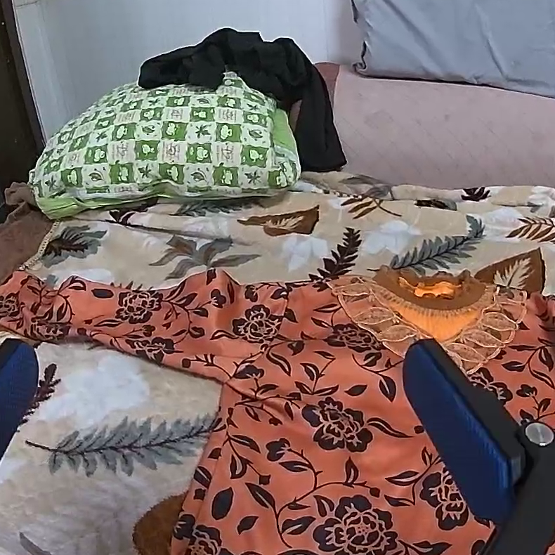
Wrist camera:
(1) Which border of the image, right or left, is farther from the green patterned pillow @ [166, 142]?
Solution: Right
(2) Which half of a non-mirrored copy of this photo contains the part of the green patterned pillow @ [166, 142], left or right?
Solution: Left
